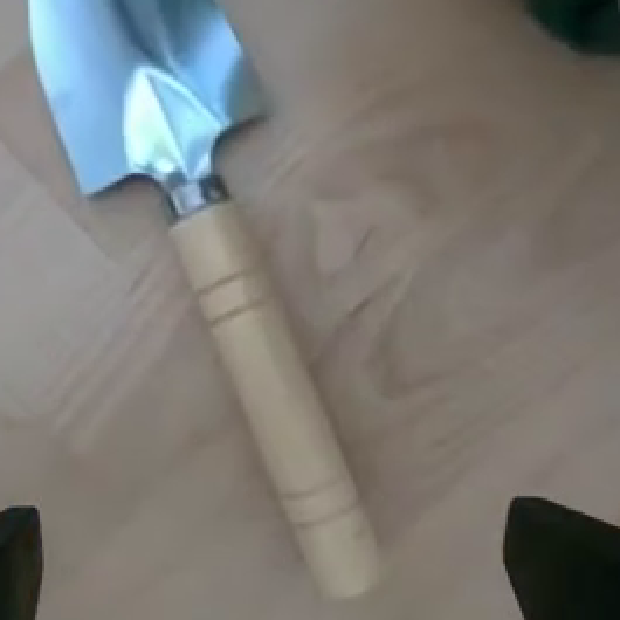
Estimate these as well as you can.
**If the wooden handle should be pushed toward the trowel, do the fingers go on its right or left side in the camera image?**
Right.

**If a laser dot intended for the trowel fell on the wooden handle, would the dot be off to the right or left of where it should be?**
Right.

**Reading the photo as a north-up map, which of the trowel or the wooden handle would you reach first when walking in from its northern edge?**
The trowel.

